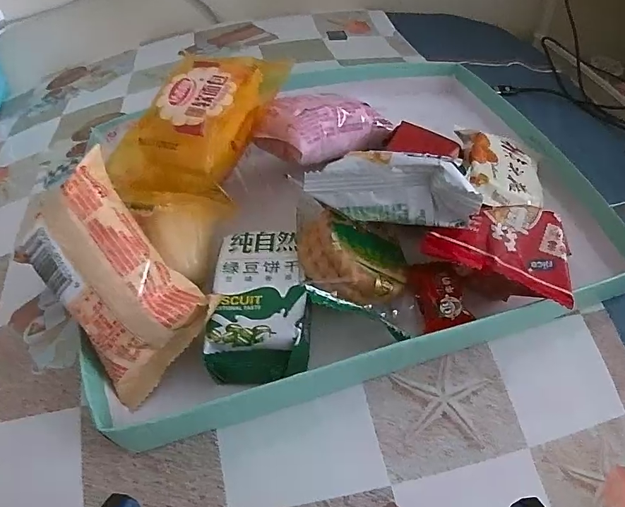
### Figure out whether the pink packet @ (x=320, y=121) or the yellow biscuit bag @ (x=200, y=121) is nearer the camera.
The yellow biscuit bag.

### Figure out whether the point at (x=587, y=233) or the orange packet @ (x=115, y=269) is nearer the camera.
The orange packet @ (x=115, y=269).

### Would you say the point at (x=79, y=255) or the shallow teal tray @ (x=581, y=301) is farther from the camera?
The shallow teal tray @ (x=581, y=301).

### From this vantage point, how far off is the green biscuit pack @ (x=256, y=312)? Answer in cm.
17 centimetres.

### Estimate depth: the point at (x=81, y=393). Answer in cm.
18 centimetres.

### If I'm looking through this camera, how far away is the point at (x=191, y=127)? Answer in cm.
18 centimetres.

